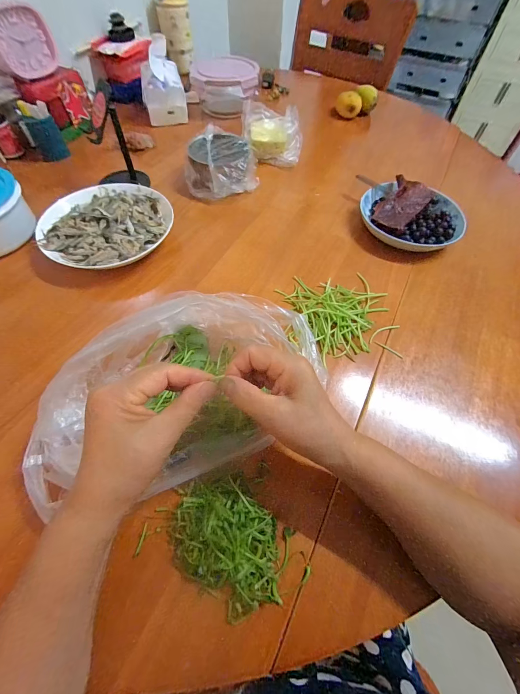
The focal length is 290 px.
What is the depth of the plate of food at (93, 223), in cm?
48.0
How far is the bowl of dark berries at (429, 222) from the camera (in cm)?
50.0
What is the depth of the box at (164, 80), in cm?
68.3
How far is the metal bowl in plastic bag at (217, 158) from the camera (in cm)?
55.6
